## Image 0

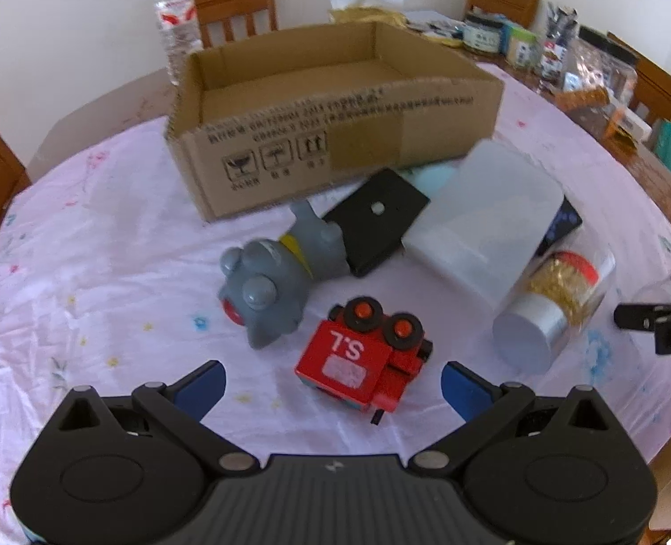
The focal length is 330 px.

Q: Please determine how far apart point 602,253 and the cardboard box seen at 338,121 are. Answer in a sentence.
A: That's roughly 18.3 centimetres.
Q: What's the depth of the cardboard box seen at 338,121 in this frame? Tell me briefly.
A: Approximately 19.6 centimetres.
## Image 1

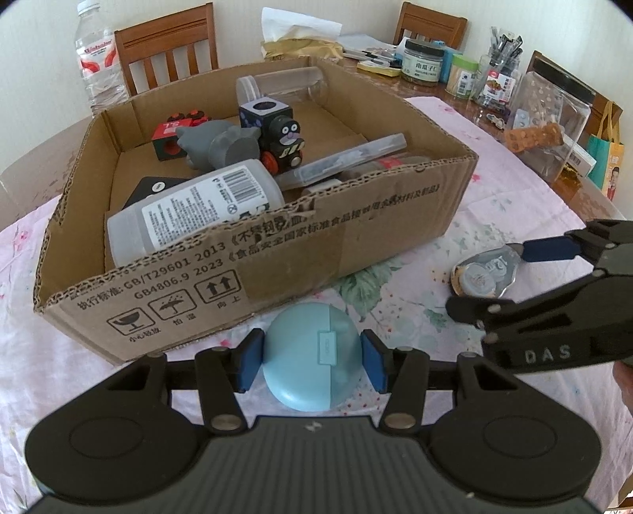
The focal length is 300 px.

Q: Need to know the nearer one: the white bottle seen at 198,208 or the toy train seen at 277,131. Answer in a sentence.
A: I'd say the white bottle.
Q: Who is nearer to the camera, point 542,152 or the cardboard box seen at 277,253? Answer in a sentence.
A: The cardboard box seen at 277,253 is the nearer one.
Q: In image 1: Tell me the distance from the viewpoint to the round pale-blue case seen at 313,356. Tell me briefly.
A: Roughly 13.3 centimetres.
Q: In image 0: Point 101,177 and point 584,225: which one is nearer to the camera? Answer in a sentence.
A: Point 584,225 is the nearer one.
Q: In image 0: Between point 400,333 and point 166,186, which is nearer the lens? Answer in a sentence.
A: That's point 400,333.
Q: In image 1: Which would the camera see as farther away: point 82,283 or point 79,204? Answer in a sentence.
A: I think point 79,204.
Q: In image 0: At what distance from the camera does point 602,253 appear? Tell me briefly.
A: Looks like 14.8 centimetres.
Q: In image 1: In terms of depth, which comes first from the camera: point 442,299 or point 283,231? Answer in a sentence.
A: Point 283,231 is nearer.
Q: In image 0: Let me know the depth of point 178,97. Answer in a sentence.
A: I'd say 21.4 centimetres.
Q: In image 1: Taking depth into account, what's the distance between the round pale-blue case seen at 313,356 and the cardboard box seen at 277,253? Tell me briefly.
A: Best guess: 5.0 centimetres.
